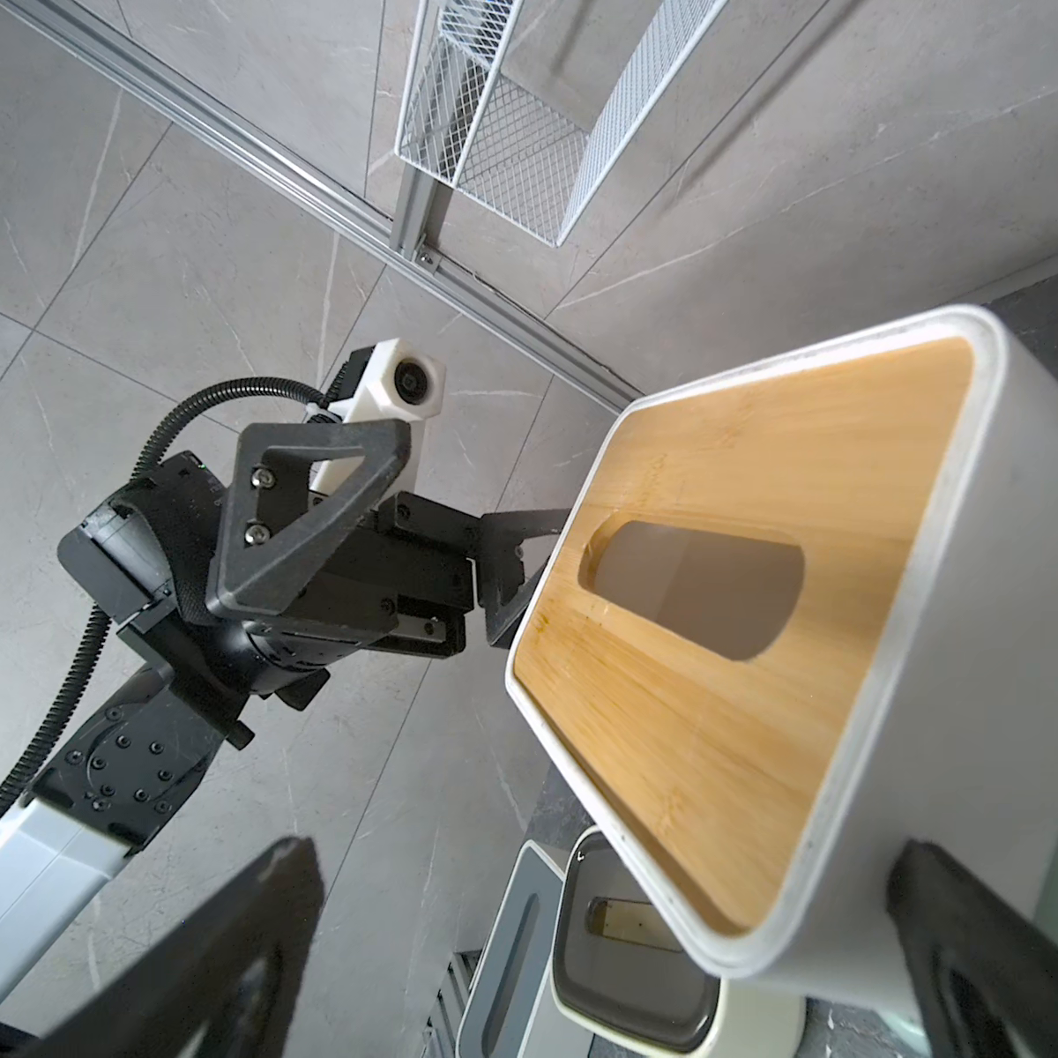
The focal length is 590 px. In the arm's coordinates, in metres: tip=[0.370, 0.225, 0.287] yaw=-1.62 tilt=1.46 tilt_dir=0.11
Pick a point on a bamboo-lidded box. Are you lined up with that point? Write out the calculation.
Bamboo-lidded box: pixel (818, 648)
Where the gripper would land if it went straight down: (716, 905)
Offset right in the picture ≈ 0.035 m
Offset up in the picture ≈ 0.029 m
Picture right, in the arm's axes = (cos(yaw), sin(yaw)) = (cos(-1.62), sin(-1.62)) = (-0.049, -0.999)
Picture up, in the arm's axes = (-sin(yaw), cos(yaw)) = (0.999, -0.049)
Move = offset right · picture right + offset up · picture up = 0.035 · (-0.049, -0.999) + 0.029 · (0.999, -0.049) = (0.027, -0.036) m
New position = tip + move = (0.370, 0.225) + (0.027, -0.036) = (0.397, 0.189) m
Distance to move = √(0.027² + (-0.036)²) = 0.045 m
Lined up (within 0.02 m)? 0.045 ≥ 0.02, so no
